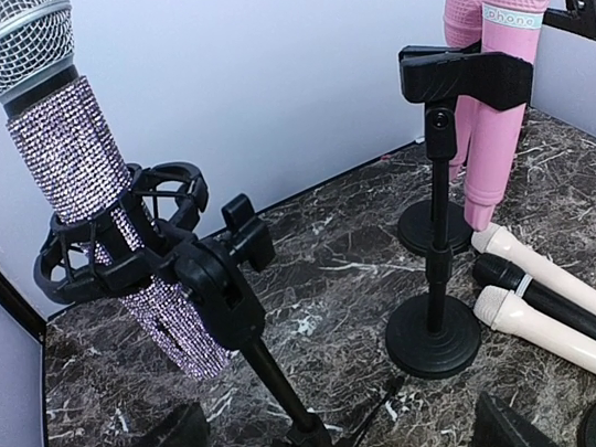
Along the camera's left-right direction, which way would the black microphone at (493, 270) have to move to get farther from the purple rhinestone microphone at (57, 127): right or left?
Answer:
right
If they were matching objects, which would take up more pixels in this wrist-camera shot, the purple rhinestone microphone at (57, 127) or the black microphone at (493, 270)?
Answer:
the purple rhinestone microphone
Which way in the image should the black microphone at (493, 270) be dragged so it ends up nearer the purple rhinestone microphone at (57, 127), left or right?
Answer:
left
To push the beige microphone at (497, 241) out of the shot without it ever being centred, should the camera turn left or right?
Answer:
left
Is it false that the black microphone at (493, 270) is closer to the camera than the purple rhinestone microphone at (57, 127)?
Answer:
yes
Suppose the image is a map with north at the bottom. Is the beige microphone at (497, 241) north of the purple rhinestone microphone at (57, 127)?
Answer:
yes
